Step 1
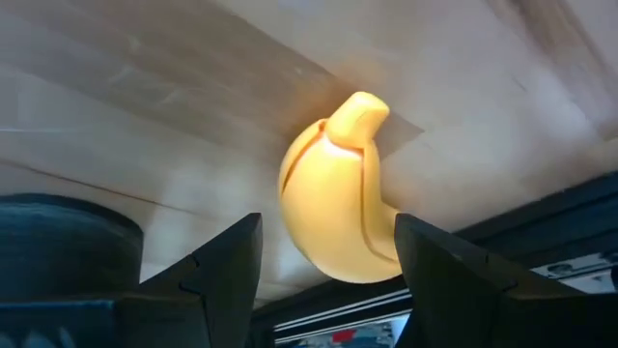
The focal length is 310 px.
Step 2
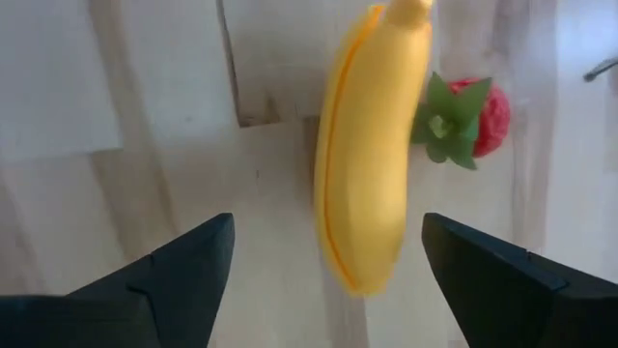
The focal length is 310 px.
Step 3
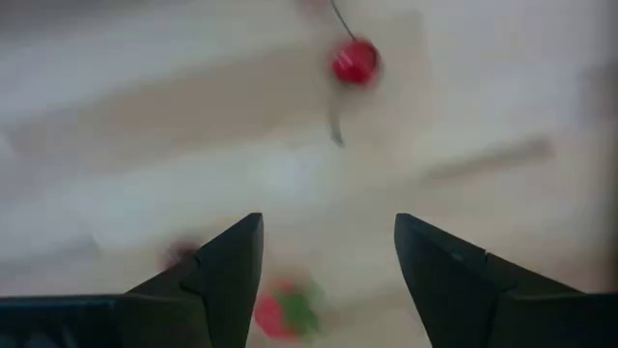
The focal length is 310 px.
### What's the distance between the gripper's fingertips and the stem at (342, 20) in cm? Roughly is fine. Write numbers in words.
Eleven centimetres

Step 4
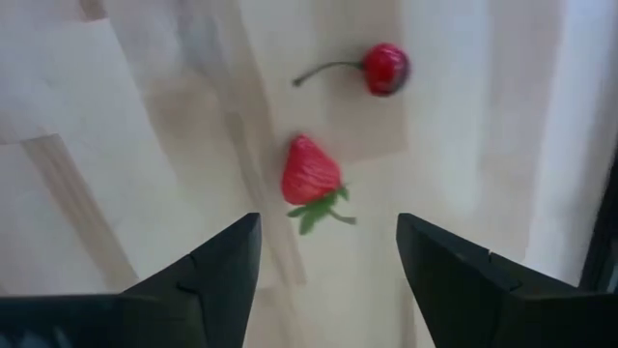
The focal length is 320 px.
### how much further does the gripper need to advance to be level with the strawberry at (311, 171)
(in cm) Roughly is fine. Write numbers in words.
Seven centimetres

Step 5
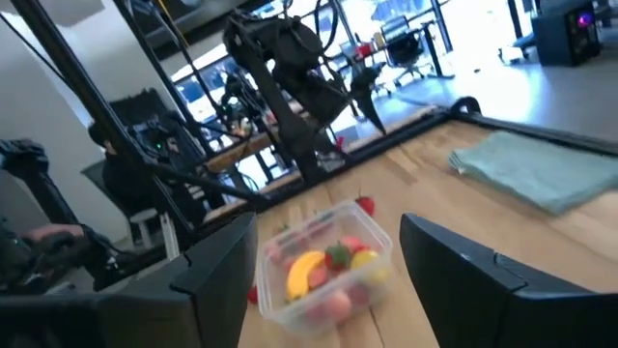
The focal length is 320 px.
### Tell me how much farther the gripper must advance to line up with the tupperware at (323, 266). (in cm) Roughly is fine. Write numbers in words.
Twenty-eight centimetres

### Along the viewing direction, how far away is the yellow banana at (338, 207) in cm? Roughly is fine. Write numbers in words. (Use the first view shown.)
Ten centimetres

